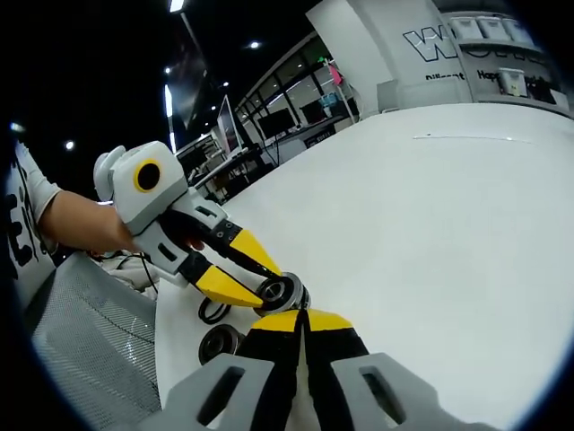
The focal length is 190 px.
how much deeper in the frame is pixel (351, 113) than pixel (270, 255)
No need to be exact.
Roughly 79 in.
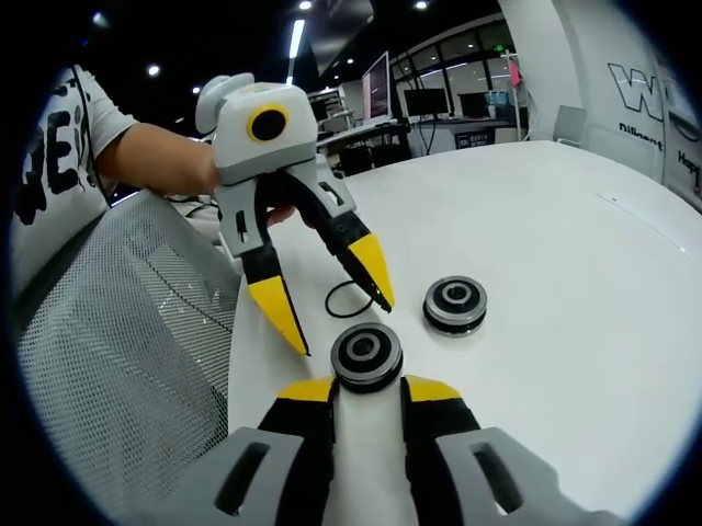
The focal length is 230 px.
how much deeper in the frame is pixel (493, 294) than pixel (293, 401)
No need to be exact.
Roughly 3 in.
